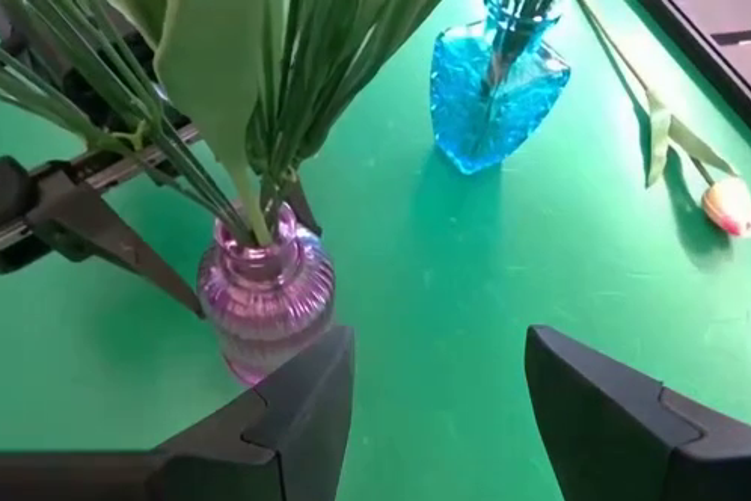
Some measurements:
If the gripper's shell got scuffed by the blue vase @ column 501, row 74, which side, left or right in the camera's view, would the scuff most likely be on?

Right.

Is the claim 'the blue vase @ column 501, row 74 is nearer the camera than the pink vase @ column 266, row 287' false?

Yes.

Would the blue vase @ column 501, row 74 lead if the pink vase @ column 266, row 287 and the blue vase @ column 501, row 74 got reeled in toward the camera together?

No.

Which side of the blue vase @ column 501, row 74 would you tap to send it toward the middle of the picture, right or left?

Right.

